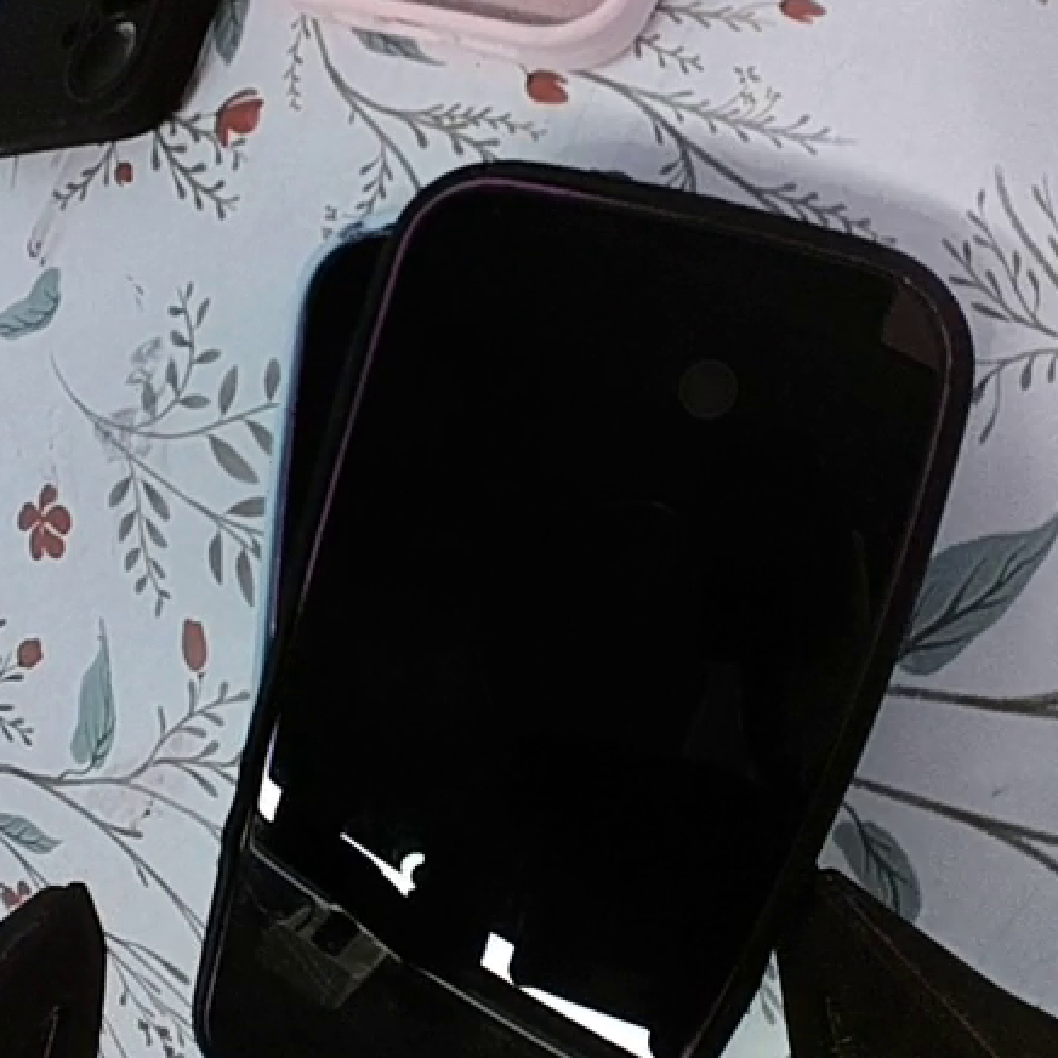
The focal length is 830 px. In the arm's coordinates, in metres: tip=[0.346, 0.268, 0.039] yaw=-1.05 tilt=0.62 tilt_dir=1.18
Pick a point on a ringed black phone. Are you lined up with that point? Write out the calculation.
Ringed black phone: pixel (649, 423)
Going straight down, the gripper lands at: (462, 914)
Gap right in the image ~ 0.025 m
Gap up in the image ~ 0.062 m
Image right, in the arm's axes = (cos(yaw), sin(yaw)) = (cos(-1.05), sin(-1.05)) = (0.498, -0.867)
Image up, in the arm's axes = (-sin(yaw), cos(yaw)) = (0.867, 0.498)
Move = gap right * image right + gap up * image up = 0.025 * (0.498, -0.867) + 0.062 * (0.867, 0.498) = (0.066, 0.009) m
New position = tip + move = (0.346, 0.268) + (0.066, 0.009) = (0.412, 0.277) m
Distance to move = sqrt(0.066**2 + 0.009**2) = 0.067 m
Lined up (within 0.02 m)? 0.067 >= 0.02, so no
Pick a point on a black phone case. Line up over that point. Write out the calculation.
Black phone case: pixel (61, 76)
Going straight down, the gripper lands at: (462, 914)
Gap right in the image ~ -0.092 m
Gap up in the image ~ 0.152 m
Image right, in the arm's axes = (cos(yaw), sin(yaw)) = (cos(-1.05), sin(-1.05)) = (0.498, -0.867)
Image up, in the arm's axes = (-sin(yaw), cos(yaw)) = (0.867, 0.498)
Move = gap right * image right + gap up * image up = -0.092 * (0.498, -0.867) + 0.152 * (0.867, 0.498) = (0.086, 0.155) m
New position = tip + move = (0.346, 0.268) + (0.086, 0.155) = (0.432, 0.423) m
Distance to move = sqrt(0.086**2 + 0.155**2) = 0.177 m
Lined up before moving (within 0.02 m)? 0.177 >= 0.02, so no
